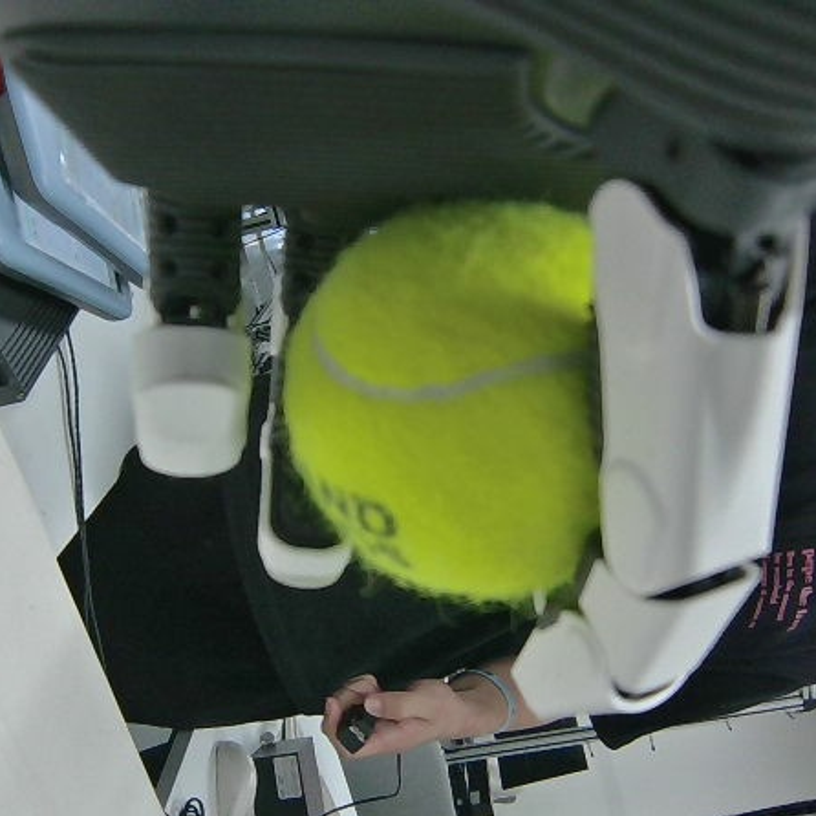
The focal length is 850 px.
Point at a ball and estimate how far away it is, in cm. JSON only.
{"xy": [440, 374], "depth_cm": 10.1}
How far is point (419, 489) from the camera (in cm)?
10.7
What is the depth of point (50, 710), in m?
0.55
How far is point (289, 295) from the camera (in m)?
0.14
